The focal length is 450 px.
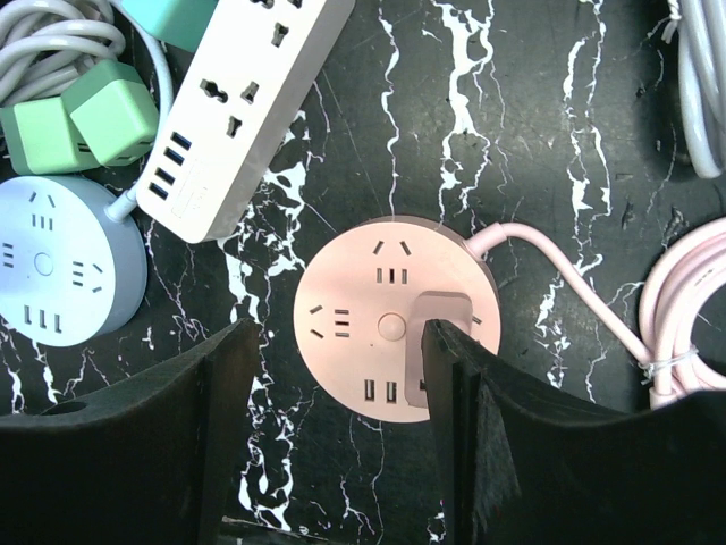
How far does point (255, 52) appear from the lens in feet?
0.71

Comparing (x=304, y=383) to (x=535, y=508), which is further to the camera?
(x=304, y=383)

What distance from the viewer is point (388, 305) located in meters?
0.23

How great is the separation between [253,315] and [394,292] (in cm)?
10.2

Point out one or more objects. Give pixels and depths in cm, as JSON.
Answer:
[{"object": "pink round socket", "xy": [363, 329], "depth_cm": 23.3}]

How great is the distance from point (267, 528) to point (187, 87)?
28.9 cm

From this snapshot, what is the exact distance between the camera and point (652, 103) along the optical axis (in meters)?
0.21

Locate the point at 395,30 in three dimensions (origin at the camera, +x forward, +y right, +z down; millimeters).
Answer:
(226, 16, -126)

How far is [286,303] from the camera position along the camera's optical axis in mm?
273

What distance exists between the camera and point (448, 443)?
10.8 cm

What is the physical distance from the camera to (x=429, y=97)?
22.9 centimetres

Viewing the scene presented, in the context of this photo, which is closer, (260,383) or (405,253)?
(405,253)

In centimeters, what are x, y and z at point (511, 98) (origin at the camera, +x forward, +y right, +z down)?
(22.1, 7.3, -8.9)

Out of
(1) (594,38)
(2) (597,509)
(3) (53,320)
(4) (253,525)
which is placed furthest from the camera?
(4) (253,525)

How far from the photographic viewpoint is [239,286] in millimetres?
278

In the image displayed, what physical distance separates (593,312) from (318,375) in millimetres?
150

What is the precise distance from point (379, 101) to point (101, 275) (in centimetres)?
19.1

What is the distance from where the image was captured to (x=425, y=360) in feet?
0.46
